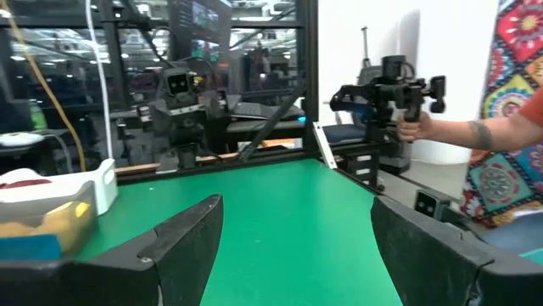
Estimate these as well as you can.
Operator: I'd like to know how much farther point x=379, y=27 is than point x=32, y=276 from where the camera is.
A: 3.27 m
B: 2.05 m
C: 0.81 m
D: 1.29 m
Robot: A: 3.27 m
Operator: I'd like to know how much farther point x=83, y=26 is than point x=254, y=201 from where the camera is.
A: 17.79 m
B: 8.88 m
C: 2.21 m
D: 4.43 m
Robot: C: 2.21 m
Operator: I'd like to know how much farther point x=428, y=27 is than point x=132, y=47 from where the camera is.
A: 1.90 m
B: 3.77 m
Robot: A: 1.90 m
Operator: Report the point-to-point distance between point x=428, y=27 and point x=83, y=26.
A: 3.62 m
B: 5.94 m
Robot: A: 3.62 m
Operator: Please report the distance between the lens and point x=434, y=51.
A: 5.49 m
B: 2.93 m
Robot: B: 2.93 m
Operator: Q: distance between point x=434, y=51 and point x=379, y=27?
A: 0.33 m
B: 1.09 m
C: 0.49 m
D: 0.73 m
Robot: D: 0.73 m
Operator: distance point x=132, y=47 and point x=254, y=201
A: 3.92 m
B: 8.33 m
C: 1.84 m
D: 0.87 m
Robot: D: 0.87 m
